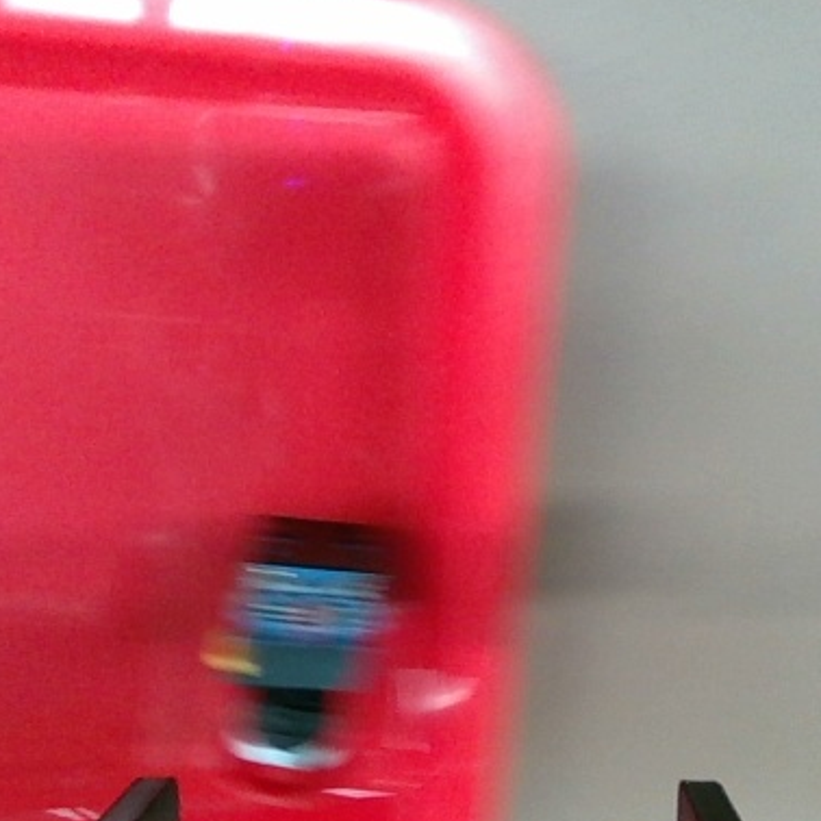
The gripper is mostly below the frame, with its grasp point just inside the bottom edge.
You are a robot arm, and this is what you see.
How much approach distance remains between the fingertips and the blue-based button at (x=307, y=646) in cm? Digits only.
6.4
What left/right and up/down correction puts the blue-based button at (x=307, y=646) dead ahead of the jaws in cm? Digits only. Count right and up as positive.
[-3.8, +1.2]
